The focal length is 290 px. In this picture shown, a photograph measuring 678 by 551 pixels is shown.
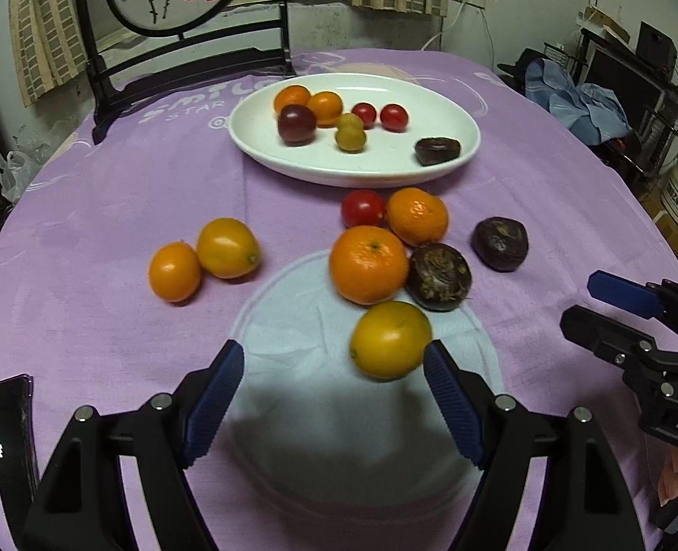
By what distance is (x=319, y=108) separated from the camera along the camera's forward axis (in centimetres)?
26.1

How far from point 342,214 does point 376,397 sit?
0.384 feet

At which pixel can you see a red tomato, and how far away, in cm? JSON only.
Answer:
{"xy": [361, 206], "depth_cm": 18.6}

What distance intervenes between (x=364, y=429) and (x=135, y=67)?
125.4cm

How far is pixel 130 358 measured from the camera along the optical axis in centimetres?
14.2

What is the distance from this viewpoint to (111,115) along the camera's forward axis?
348mm

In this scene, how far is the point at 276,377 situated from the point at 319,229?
0.346 ft

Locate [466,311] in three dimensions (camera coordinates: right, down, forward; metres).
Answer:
(0.079, 0.022, 0.169)

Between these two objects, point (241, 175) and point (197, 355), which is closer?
point (197, 355)

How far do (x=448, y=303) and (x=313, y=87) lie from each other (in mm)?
320

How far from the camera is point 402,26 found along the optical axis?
796 millimetres

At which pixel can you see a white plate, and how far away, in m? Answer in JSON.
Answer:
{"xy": [427, 92], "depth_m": 0.306}

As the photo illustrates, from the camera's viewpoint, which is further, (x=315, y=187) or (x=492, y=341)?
(x=315, y=187)

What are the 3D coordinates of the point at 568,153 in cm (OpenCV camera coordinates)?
(32.3, -16.5, 28.9)

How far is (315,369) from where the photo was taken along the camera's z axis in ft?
0.488

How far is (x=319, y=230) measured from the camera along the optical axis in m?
0.203

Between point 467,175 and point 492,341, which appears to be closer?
point 492,341

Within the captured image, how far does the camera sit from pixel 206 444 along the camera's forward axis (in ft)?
0.229

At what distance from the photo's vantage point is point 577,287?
0.175 m
